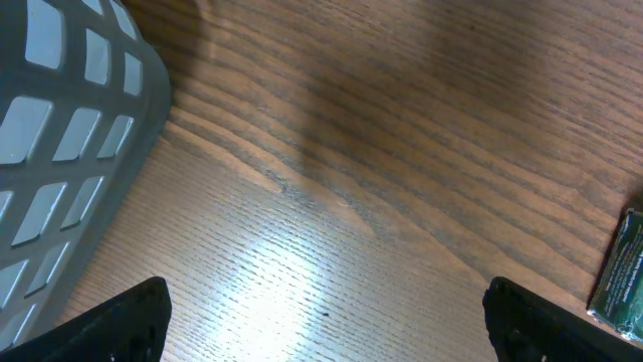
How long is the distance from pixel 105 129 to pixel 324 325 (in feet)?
0.518

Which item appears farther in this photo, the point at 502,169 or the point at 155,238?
the point at 155,238

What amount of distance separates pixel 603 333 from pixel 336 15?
0.186 m

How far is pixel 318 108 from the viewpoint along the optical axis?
0.635ft

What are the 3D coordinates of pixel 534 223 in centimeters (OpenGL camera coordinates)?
(12.0, -2.4, -18.4)

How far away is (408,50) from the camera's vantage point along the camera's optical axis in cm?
18.7

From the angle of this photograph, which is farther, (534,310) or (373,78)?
(373,78)

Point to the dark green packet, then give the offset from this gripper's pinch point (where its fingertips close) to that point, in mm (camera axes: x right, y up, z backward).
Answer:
[623,277], offset (160, -17, -77)

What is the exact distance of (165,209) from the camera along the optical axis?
8.15 inches

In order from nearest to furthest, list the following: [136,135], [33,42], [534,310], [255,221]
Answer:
[534,310] < [33,42] < [136,135] < [255,221]

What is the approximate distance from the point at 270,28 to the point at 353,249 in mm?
141

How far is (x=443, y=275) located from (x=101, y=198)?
7.78 inches

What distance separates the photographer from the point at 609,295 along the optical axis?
0.575 feet

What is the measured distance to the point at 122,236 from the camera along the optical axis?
21.1 cm

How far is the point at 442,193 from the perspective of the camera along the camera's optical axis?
0.189 m

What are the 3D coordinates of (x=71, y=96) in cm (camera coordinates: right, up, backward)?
(-9.0, 3.1, -11.5)

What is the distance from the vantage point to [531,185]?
18.3cm

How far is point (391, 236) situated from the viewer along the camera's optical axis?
0.633 ft
